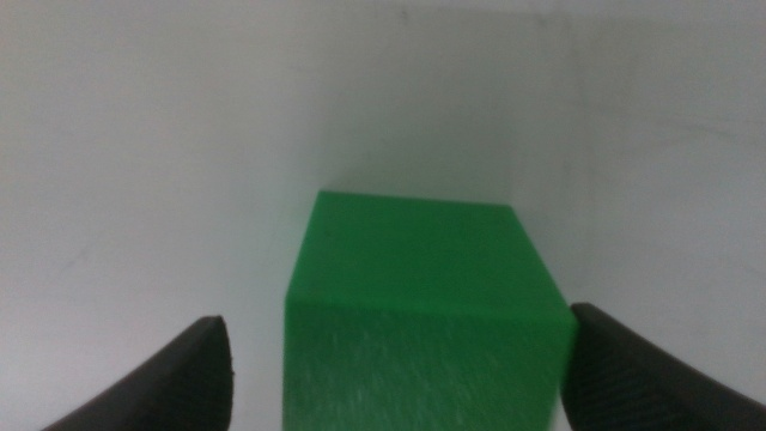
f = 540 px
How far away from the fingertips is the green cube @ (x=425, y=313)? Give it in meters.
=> 0.027
